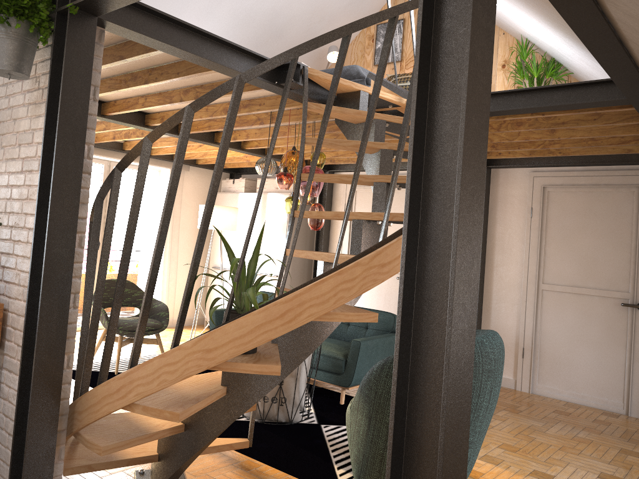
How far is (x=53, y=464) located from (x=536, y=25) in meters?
3.93

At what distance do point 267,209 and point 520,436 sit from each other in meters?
4.34

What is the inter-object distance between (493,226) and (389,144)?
320 centimetres

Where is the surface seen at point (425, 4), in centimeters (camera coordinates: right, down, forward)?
(25, -50, 132)

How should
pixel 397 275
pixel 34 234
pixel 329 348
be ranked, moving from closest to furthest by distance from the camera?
pixel 34 234 → pixel 329 348 → pixel 397 275

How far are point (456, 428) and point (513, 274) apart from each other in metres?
5.04

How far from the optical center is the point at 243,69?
3.33 metres

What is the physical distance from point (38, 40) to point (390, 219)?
1.89m

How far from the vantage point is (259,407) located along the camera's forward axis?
4157 millimetres

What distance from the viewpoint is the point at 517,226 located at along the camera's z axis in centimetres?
595

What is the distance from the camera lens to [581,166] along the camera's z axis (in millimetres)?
5558

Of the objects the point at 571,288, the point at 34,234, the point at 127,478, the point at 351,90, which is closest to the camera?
the point at 34,234

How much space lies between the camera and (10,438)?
8.77ft

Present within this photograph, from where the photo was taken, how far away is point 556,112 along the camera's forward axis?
3.76m

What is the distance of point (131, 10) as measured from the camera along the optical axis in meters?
2.75

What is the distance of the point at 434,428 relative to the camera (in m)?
1.26

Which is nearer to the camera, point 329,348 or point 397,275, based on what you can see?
point 329,348

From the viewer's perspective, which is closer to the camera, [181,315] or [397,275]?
[181,315]

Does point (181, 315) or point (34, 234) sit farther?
point (34, 234)

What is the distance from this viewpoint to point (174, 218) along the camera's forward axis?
793cm

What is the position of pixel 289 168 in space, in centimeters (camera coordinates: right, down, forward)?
(-26, -40, 466)

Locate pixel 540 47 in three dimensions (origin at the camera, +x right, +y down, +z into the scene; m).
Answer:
(2.06, -1.58, 5.16)

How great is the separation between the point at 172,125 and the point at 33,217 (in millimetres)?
916
